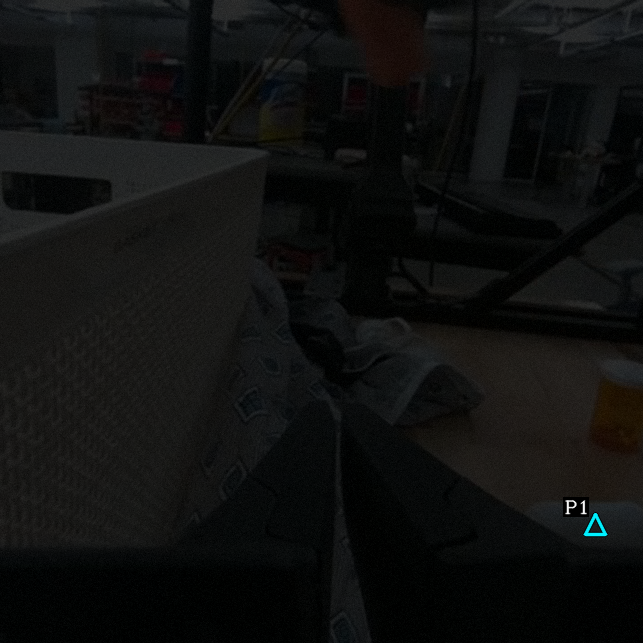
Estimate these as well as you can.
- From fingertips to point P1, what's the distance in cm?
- About 31.1 cm
